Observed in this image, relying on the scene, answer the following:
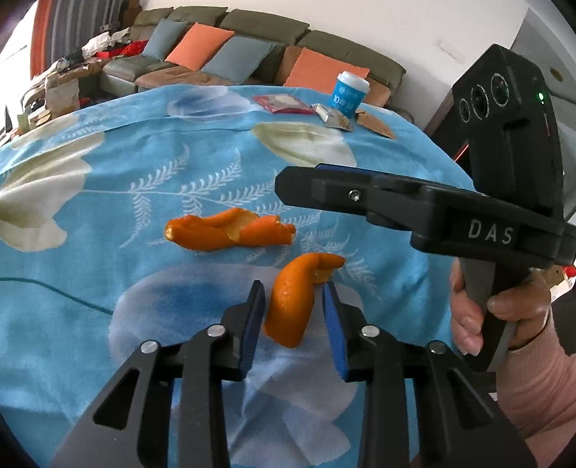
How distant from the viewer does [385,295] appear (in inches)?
5.35

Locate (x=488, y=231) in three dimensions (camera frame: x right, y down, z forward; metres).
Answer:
(0.046, 0.000, 0.037)

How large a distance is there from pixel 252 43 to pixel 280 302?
1.53 metres

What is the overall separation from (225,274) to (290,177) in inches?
2.40

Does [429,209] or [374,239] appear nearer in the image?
[429,209]

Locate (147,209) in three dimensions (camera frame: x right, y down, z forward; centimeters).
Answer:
(-8.3, -1.4, 11.6)

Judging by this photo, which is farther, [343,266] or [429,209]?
[343,266]

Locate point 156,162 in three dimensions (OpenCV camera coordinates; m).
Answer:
(-0.094, -0.050, 0.137)

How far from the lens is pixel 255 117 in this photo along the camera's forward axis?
216 mm

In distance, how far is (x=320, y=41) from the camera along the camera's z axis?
39.52 inches

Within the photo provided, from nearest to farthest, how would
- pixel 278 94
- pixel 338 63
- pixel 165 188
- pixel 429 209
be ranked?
pixel 429 209
pixel 165 188
pixel 278 94
pixel 338 63

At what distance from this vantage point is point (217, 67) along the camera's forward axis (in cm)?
108.9

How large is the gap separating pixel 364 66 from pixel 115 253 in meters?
1.40

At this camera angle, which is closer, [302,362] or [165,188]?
[302,362]

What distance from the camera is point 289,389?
0.284 feet

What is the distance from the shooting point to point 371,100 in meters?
1.01

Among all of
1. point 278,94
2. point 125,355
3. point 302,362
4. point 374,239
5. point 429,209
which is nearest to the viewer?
point 429,209

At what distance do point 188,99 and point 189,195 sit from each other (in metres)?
0.16

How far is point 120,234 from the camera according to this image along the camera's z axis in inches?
3.95

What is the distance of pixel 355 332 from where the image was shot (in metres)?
0.08

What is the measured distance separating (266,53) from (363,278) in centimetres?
141.7

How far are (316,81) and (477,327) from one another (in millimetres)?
1265

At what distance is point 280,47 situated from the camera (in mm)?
1030
